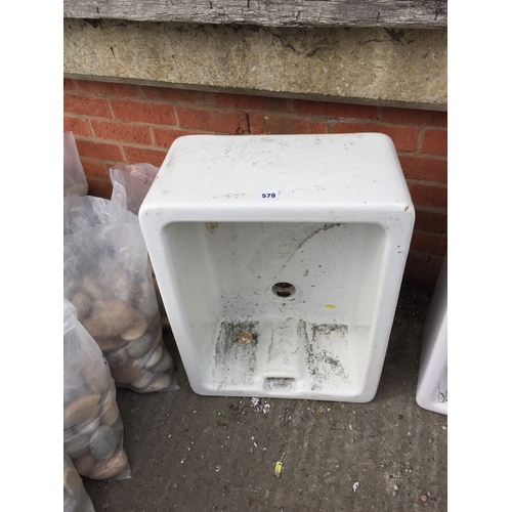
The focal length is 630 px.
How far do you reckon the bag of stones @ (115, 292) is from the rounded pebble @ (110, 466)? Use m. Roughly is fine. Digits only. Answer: 0.4
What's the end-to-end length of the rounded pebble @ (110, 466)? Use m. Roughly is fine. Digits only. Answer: 0.1
